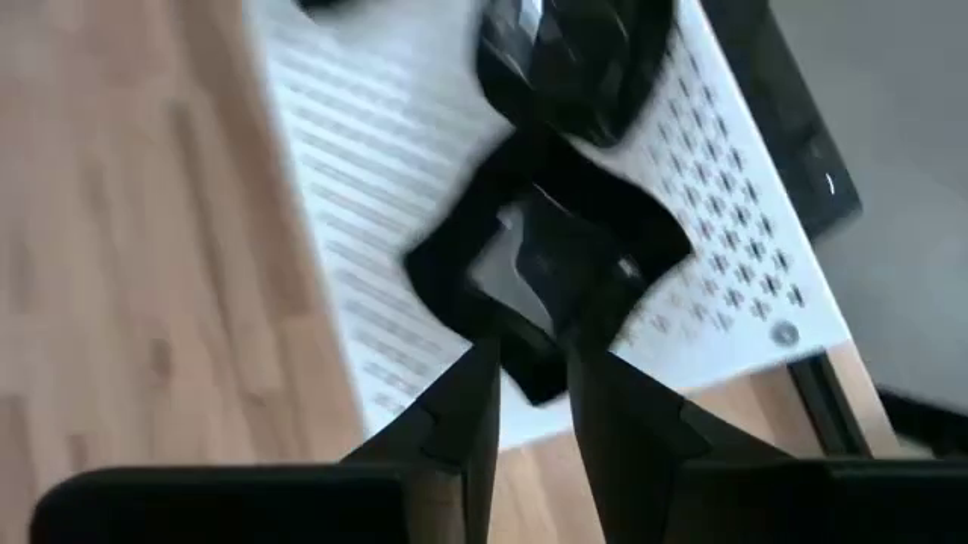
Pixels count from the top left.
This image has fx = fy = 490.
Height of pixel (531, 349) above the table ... 17 centimetres
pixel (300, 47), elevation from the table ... 14 centimetres
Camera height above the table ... 36 centimetres
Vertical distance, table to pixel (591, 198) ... 17 centimetres
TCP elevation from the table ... 25 centimetres
